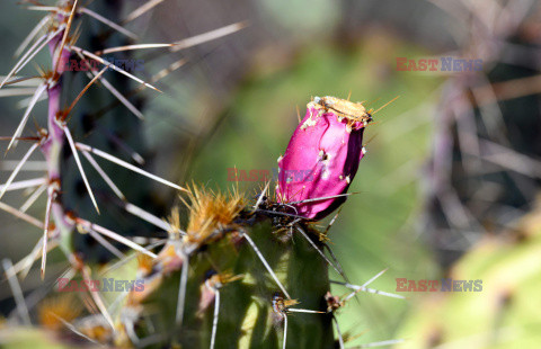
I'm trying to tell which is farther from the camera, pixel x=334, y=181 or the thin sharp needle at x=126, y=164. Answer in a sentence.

Looking at pixel x=334, y=181 and the thin sharp needle at x=126, y=164, the one further back is the thin sharp needle at x=126, y=164.

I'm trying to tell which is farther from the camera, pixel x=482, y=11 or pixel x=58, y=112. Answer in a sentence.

Looking at pixel x=482, y=11 and pixel x=58, y=112, the one further back is pixel x=482, y=11.

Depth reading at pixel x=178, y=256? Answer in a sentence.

In camera coordinates, pixel x=178, y=256 has a depth of 9.3 inches.

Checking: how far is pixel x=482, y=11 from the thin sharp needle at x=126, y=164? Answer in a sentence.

The distance from pixel x=482, y=11 to the thin sharp needle at x=126, y=164 is 8.3 inches.

